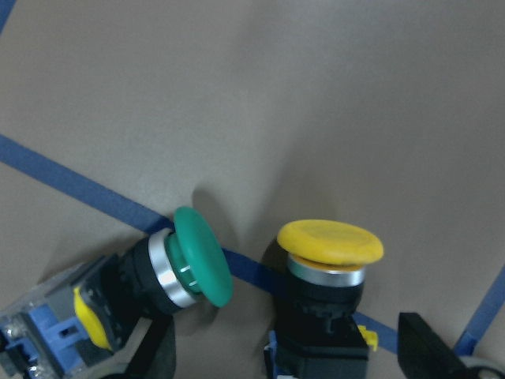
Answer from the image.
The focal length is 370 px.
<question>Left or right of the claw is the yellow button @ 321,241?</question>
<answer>Right</answer>
